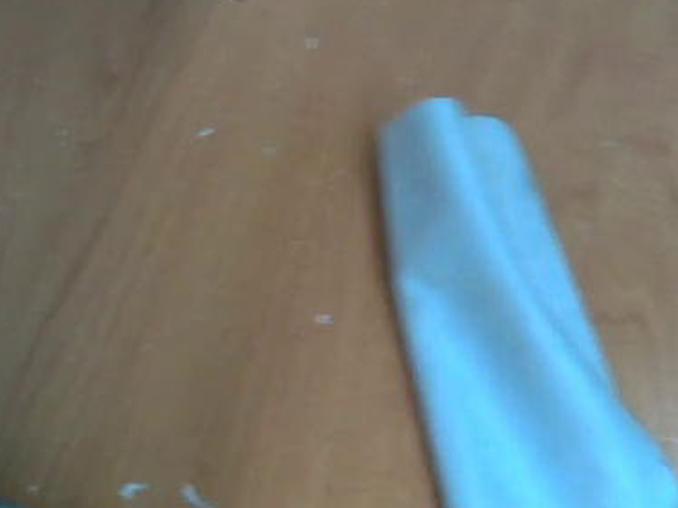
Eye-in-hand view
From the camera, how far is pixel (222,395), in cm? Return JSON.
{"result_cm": 21.1}
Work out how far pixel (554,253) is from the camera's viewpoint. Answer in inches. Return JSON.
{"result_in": 8.6}
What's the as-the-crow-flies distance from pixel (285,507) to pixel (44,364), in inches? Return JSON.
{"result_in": 3.4}
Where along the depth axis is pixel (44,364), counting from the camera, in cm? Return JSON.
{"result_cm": 21.8}
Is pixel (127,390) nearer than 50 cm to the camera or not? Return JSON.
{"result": true}
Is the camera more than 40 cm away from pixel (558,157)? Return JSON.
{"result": false}
